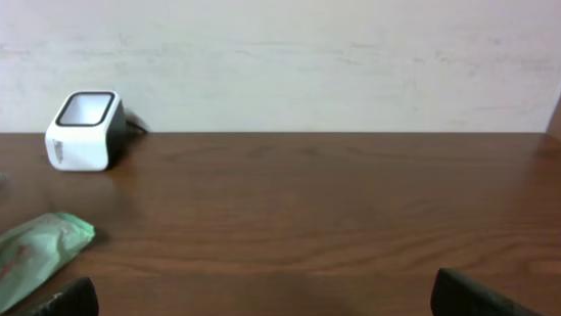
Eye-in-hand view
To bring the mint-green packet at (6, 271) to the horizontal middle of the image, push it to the right.
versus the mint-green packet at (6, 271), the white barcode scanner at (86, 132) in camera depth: farther
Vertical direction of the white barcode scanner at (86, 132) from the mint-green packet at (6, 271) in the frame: up
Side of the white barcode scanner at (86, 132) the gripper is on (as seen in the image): right
